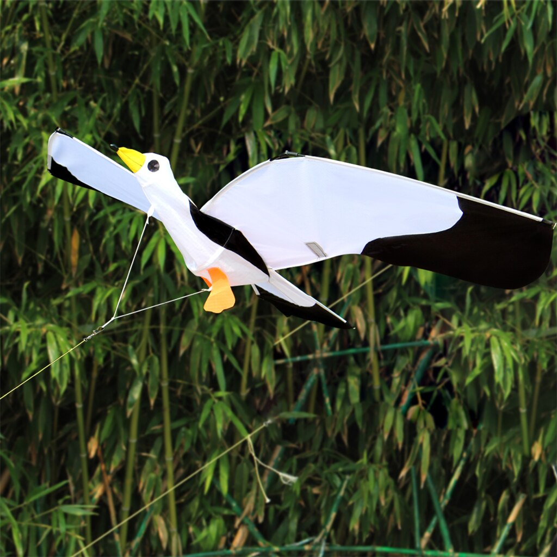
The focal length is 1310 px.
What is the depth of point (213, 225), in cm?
274.2
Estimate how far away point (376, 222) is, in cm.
272.9
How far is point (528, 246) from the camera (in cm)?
265.7
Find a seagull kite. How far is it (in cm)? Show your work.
Location: (312, 222)
Opposite edges: (51, 171), (546, 253)
Apparent size = √((546 − 51)² + (253 − 171)²) = 502 px
True size ≈ 105.0 cm
Distance from the camera = focal length × true size / apparent size = 1310 × 105.0 / 502 = 274.0 cm
